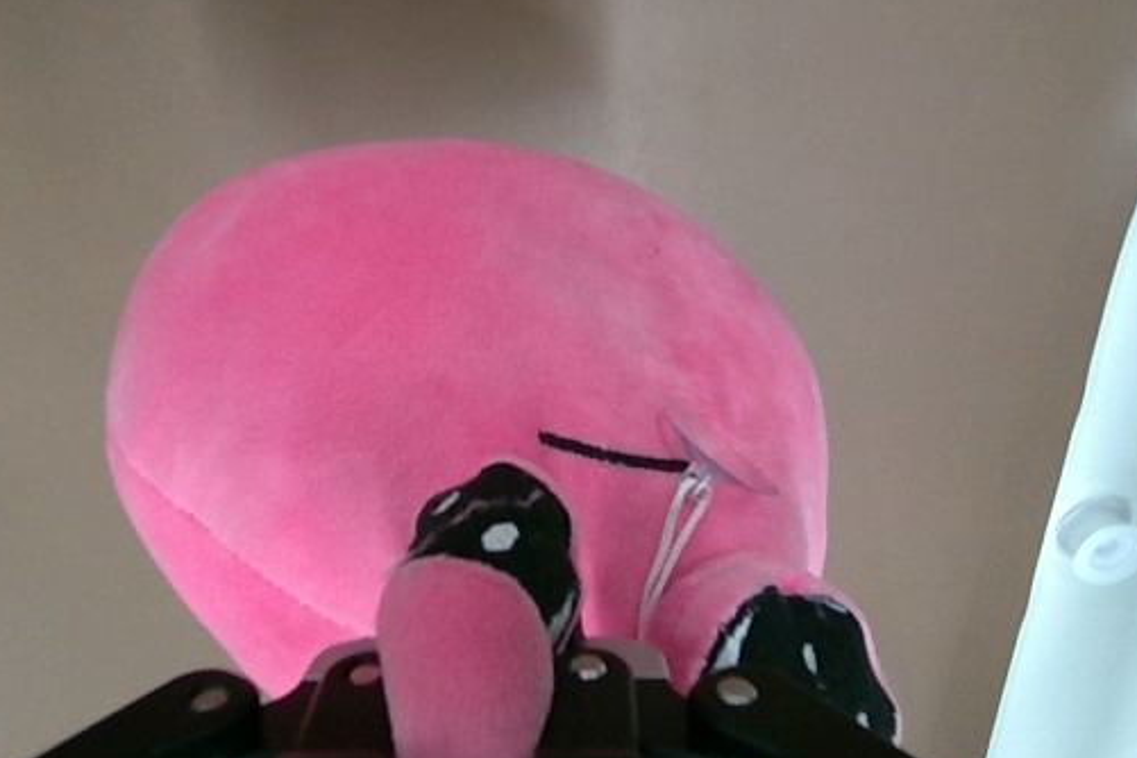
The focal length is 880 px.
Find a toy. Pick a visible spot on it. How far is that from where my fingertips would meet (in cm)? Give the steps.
Where the fingertips would meet: pixel (501, 600), depth ≈ 16.4 cm
Toy: pixel (455, 400), depth ≈ 24.2 cm
Forward = object depth − fingertip depth = 24.2 − 16.4 = 7.8 cm
Right of the fingertips ≈ -1.8 cm
Down from the fingertips ≈ -2.7 cm
Total distance = √(forward² + right² + down²) = √(7.8² + (-1.8)² + (-2.7)²) = 8.4 cm
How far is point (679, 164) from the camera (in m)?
0.506
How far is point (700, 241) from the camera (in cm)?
29.4
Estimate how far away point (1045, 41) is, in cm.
49.1
